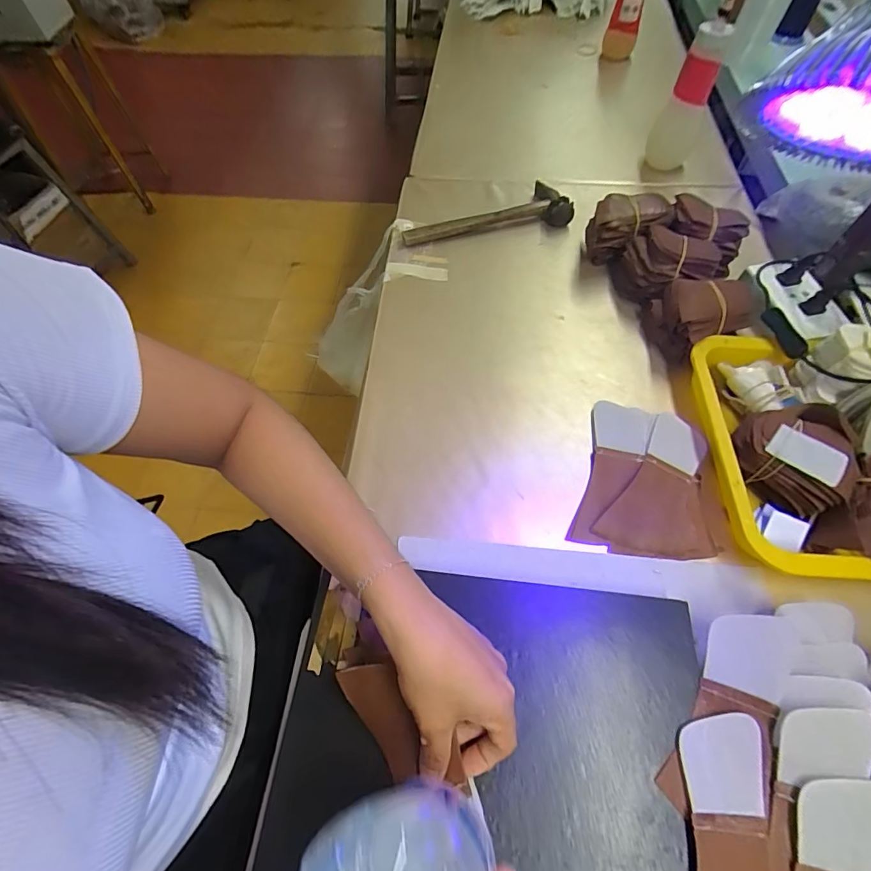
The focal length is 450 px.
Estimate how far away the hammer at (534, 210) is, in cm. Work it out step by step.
Edges: (400, 232), (574, 211)
True span across the line of sight ≈ 25.6 cm
Apparent span = sqrt((574 - 400)^2 + (232 - 211)^2) = 175 px
Depth = focal length * true span / apparent span = 450 * 25.6 / 175 = 65.8 cm
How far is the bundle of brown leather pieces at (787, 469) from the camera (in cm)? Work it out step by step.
Edges: (738, 462), (858, 462)
True span across the line of sight ≈ 11.2 cm
Apparent span = 858 - 738 = 120 px
Depth = focal length * true span / apparent span = 450 * 11.2 / 120 = 42.0 cm
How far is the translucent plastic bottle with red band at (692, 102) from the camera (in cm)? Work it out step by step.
Edges: (719, 19), (659, 171)
True span across the line of sight ≈ 24.3 cm
Apparent span = sqrt((719 - 659)^2 + (171 - 19)^2) = 163 px
Depth = focal length * true span / apparent span = 450 * 24.3 / 163 = 67.1 cm
